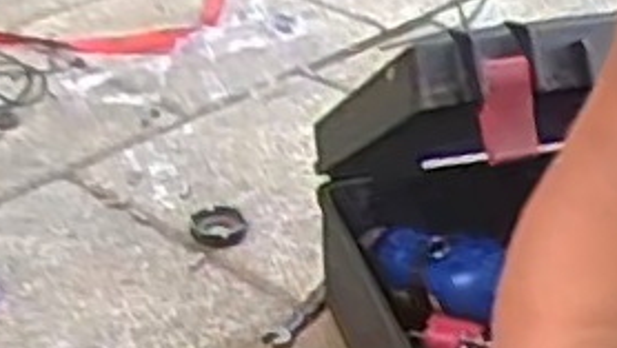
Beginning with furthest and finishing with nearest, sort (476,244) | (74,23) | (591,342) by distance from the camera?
(74,23)
(476,244)
(591,342)

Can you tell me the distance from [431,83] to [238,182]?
0.372 meters

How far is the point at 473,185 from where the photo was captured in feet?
2.529

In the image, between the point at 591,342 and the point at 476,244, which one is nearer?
the point at 591,342

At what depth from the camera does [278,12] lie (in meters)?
1.085

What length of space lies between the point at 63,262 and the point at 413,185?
23.2 cm

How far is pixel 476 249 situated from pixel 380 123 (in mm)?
133

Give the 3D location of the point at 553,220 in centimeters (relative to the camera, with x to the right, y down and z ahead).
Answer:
(6.3, 1.2, 32.3)

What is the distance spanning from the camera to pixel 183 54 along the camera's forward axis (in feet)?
3.344

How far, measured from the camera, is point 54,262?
82.0 centimetres

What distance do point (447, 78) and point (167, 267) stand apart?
32.9cm

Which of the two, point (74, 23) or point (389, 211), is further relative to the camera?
point (74, 23)

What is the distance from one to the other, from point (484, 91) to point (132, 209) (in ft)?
1.253

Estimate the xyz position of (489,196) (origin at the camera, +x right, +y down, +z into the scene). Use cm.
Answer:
(11.1, 1.4, 77.2)

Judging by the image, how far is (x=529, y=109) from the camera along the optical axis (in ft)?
1.825

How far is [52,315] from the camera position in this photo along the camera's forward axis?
776 millimetres

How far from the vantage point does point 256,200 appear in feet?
2.882

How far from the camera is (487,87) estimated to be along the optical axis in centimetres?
55.4

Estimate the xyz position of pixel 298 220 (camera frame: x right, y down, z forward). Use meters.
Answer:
(-0.007, 0.032, 0.863)

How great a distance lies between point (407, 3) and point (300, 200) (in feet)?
1.172

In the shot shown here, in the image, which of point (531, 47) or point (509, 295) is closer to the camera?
point (509, 295)

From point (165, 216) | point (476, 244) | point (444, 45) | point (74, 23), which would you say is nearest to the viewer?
point (444, 45)

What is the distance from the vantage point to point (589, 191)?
0.321 meters
